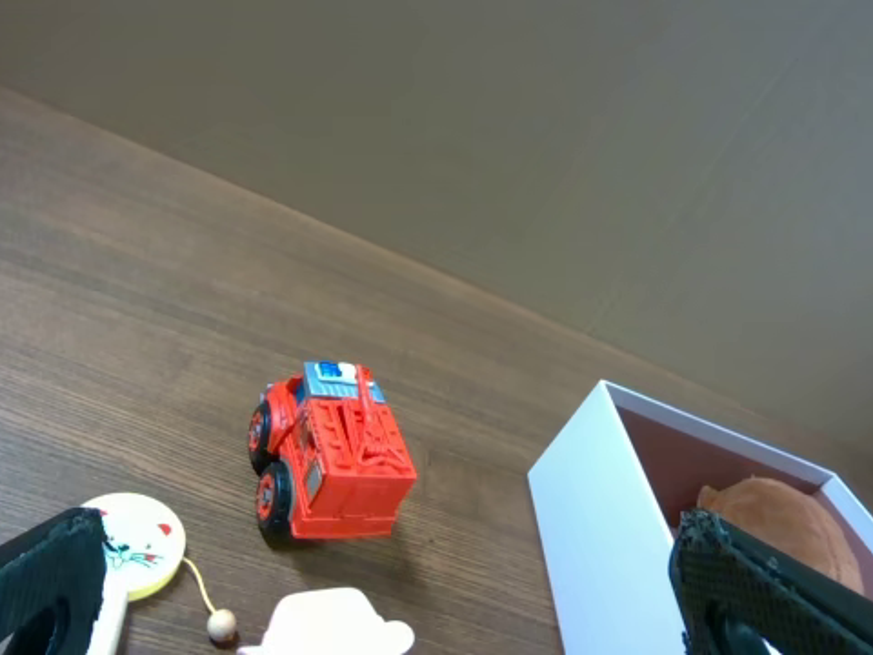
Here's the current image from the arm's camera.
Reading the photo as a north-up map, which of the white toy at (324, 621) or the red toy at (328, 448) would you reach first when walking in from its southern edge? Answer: The white toy.
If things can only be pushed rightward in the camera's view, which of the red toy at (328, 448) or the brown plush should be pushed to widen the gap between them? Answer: The brown plush.
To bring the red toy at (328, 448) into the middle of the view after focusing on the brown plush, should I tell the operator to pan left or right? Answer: Left.
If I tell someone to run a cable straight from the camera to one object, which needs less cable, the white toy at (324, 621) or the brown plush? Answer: The white toy.
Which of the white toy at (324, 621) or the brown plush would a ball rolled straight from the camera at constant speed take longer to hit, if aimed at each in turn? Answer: The brown plush.
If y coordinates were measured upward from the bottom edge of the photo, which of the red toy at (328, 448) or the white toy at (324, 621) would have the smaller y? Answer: The white toy.
